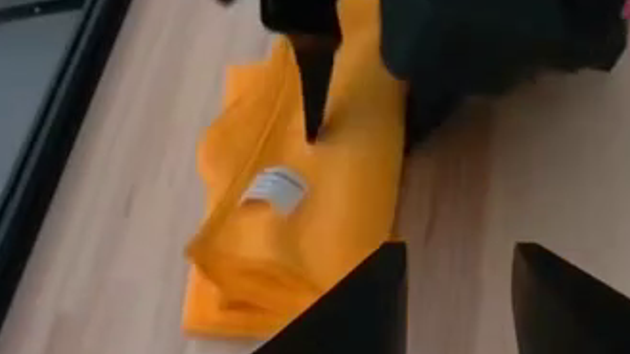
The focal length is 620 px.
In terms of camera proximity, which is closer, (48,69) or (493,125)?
(493,125)

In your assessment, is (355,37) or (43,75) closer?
(355,37)

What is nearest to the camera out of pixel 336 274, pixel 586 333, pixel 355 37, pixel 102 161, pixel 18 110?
pixel 586 333

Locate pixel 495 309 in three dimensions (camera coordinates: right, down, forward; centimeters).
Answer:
(7.3, 5.4, 24.4)

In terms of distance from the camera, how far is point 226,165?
31.8 cm

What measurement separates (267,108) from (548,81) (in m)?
0.139

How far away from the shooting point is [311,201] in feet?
0.935

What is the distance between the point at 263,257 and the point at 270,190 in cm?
3.4

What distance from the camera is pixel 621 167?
0.796ft

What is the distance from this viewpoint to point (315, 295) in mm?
271

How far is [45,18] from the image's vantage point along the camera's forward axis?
2239mm

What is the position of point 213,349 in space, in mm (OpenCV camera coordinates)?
(-46, 81, 302)

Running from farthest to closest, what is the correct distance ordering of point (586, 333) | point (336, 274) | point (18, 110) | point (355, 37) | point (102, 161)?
1. point (18, 110)
2. point (102, 161)
3. point (355, 37)
4. point (336, 274)
5. point (586, 333)

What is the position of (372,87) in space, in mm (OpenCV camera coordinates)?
(28, -43, 293)

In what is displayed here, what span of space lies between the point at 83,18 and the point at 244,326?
273 millimetres

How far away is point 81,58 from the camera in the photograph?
43.6 centimetres

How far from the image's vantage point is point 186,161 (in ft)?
1.204

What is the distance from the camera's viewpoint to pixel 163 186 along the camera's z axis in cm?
36.7

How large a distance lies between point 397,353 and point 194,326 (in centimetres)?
22.6

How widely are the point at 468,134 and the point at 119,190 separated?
210 millimetres

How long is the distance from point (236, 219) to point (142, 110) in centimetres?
15.0

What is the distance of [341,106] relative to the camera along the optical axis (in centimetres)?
29.6
